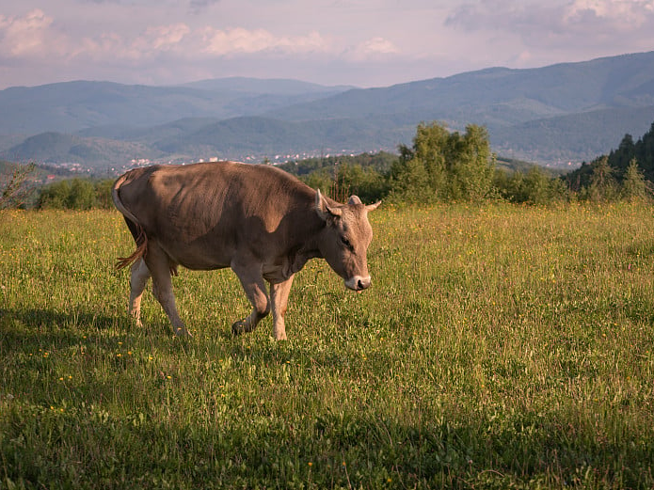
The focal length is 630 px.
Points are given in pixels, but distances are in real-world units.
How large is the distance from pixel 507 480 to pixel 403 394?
200cm

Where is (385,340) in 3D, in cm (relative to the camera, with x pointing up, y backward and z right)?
(-130, -845, 79)

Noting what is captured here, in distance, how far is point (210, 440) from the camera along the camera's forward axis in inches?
214

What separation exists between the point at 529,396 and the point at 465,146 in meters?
74.5

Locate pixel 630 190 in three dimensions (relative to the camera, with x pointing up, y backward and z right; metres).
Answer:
(3.10, -35.24, 17.29)

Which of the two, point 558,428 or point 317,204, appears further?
point 317,204

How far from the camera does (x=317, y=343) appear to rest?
27.2 feet

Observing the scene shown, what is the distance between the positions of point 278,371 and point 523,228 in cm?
1210

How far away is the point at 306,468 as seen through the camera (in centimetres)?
495

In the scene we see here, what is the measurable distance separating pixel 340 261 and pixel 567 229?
10782 millimetres

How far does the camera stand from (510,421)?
5.61 meters

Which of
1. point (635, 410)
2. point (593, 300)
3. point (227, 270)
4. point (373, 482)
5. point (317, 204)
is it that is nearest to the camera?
point (373, 482)

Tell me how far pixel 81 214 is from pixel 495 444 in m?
21.5

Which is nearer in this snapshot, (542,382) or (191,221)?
(542,382)

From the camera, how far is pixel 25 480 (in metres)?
4.84

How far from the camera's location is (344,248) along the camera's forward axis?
7.94 meters

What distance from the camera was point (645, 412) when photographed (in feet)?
18.9

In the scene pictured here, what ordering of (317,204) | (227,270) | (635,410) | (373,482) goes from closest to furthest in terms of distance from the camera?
(373,482) → (635,410) → (317,204) → (227,270)

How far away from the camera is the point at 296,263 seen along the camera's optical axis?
8622 millimetres

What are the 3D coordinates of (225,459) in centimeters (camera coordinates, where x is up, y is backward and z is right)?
(-175, -512, -83)

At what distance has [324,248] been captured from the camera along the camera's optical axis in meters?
8.16

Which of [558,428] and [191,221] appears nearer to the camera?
[558,428]

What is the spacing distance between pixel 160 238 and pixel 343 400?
403cm
